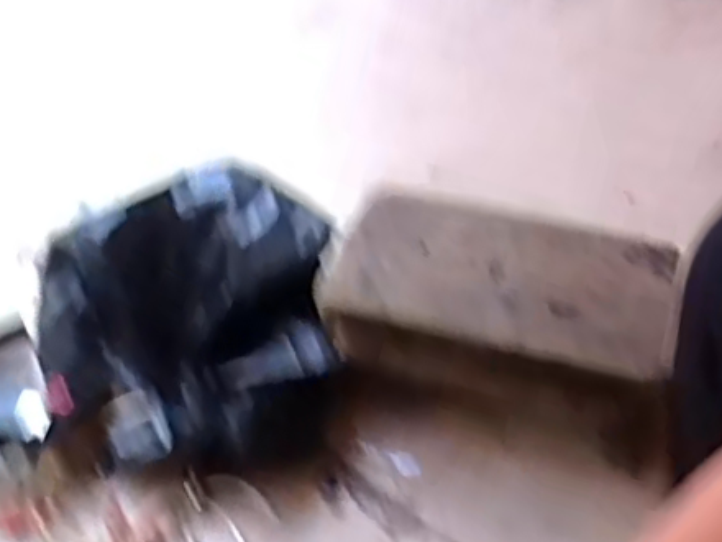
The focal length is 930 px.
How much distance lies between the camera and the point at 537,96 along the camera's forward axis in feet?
4.316

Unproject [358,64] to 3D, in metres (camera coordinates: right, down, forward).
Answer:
(-0.003, -0.299, 1.342)

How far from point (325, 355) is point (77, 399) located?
0.789 feet

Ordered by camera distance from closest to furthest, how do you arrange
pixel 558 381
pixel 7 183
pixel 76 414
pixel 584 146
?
pixel 558 381 < pixel 76 414 < pixel 584 146 < pixel 7 183

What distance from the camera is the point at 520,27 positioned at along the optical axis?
140.5 cm

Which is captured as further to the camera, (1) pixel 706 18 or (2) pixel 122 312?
(1) pixel 706 18

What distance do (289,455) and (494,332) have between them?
0.753ft

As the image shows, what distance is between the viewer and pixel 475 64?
133.4 centimetres

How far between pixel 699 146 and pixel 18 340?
876 mm

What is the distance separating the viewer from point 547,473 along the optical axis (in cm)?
81.4

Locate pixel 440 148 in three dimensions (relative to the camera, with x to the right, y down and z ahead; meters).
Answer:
(0.111, -0.170, 1.286)

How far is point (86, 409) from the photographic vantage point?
0.867m

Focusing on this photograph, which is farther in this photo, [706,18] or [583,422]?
[706,18]

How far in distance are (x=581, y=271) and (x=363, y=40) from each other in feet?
2.208

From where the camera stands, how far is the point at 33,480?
849mm

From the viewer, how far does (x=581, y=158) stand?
4.149 ft

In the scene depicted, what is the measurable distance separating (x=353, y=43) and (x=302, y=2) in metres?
0.153

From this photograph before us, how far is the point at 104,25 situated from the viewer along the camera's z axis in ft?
5.586

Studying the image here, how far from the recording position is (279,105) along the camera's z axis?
1464 millimetres

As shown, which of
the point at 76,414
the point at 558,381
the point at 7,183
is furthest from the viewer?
the point at 7,183

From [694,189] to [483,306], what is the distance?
1.828 ft

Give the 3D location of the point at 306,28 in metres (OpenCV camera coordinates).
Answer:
(-0.086, -0.379, 1.448)

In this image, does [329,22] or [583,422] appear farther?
[329,22]
